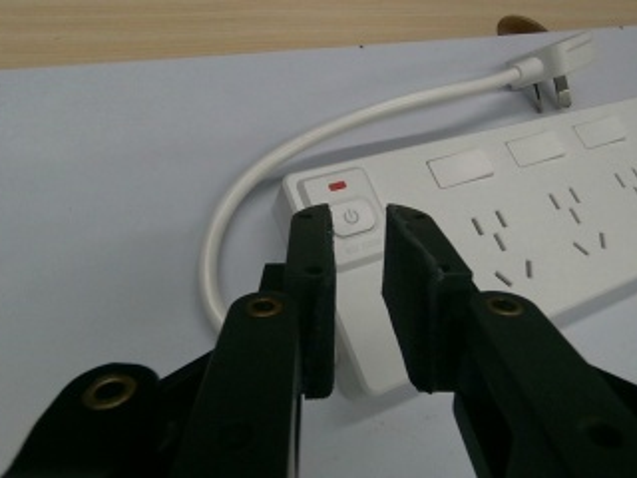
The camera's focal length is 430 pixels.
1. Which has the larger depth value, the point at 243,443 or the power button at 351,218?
The power button at 351,218
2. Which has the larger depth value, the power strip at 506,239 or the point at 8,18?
The point at 8,18
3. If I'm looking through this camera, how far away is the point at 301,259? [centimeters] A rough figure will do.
9 cm
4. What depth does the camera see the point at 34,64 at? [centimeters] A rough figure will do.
21 cm
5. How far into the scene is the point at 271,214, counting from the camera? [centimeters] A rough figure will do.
19 cm
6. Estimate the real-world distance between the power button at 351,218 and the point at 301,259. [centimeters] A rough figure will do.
8 cm
